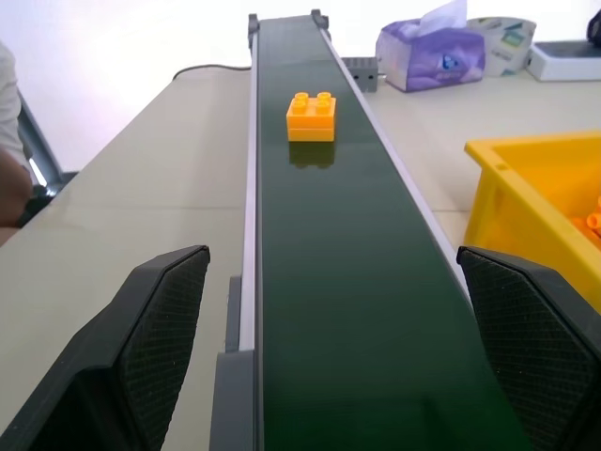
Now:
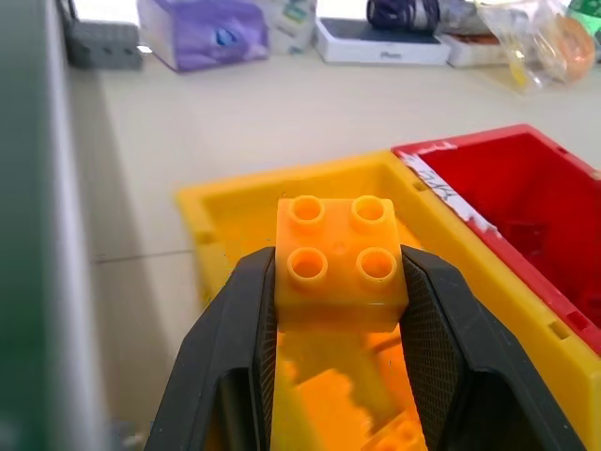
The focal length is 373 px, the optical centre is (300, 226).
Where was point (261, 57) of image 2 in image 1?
[477, 79]
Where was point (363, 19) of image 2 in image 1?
[583, 39]
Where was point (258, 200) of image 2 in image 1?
[526, 156]
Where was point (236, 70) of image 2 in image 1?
[454, 90]
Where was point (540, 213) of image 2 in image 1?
out of view
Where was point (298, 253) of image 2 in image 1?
out of view
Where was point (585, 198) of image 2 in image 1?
out of view
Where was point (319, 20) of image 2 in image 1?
[534, 44]
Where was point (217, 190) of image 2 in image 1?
[498, 144]
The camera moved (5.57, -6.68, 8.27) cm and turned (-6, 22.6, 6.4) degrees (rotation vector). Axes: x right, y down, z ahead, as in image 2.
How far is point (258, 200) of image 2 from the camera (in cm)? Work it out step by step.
Same point in image 1: (526, 156)
Lens distortion: small
Without the rotation = (526, 156) rotated by (6, -22.6, -6.4) degrees = (350, 112)
Parallax in x = 350 - 258 = 92 px
Pixels from centre = 350 - 300 = 50 px
Depth = (focal length · move right - pixels from centre · move ahead) / parallax = (373 · 5.57 - 50 · 8.27) / 92 = (2077.61 - 413.5) / 92 = 1664.11 / 92 = 18.1 cm
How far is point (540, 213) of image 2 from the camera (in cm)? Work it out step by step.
Same point in image 1: out of view, so can't triangulate
Estimated depth ≈ 24.8 cm
